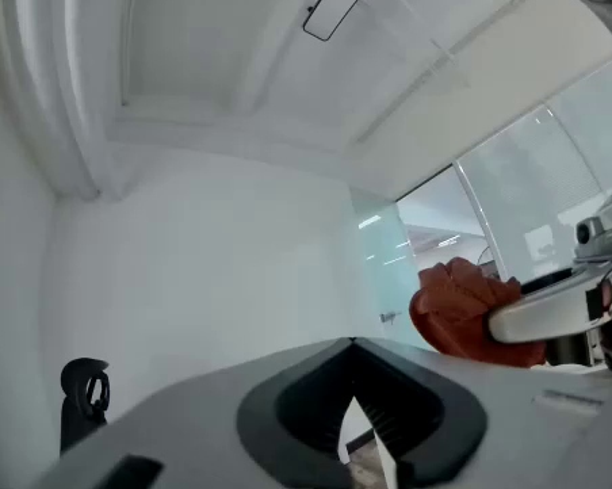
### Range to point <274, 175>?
197.6 cm

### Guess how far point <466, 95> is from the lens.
136.3 cm

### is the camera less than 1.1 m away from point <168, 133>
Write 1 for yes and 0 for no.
0

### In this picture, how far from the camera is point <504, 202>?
148.8 cm

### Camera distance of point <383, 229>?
235.2 cm

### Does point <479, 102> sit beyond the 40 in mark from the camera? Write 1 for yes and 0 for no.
1

